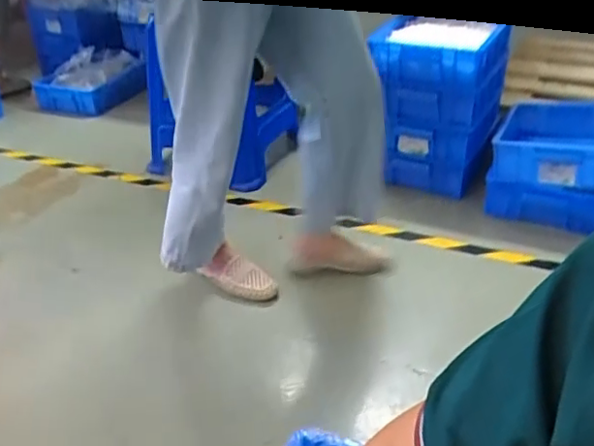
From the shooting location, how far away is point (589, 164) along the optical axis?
133.8cm

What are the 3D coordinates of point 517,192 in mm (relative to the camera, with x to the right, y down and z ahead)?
(514, -71, 1438)

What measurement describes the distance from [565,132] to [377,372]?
2.439 feet

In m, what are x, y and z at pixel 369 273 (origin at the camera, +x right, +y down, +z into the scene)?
(0.164, 0.115, 1.385)

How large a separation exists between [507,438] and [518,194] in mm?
1242

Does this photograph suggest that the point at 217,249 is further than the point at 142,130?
No

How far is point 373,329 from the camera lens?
4.409 ft

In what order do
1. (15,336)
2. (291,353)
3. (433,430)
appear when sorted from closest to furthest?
1. (433,430)
2. (15,336)
3. (291,353)

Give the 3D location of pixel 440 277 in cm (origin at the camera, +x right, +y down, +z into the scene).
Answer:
(32.1, 12.3, 137.7)

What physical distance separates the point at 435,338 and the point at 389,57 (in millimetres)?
613

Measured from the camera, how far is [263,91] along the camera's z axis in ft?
4.814

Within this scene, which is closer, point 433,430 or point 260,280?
point 433,430

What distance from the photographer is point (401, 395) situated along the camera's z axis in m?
1.094

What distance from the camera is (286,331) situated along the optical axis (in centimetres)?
131.0

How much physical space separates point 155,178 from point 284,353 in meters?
1.006

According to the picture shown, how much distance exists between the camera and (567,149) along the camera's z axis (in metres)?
1.379

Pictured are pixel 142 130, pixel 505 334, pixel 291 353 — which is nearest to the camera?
pixel 505 334

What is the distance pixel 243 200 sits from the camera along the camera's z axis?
1.754 m

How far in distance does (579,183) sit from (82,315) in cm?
109.9

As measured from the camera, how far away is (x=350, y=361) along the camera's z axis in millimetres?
1295

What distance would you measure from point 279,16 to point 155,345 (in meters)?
0.708

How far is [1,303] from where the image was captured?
1.552m

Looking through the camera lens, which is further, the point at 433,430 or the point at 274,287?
the point at 274,287
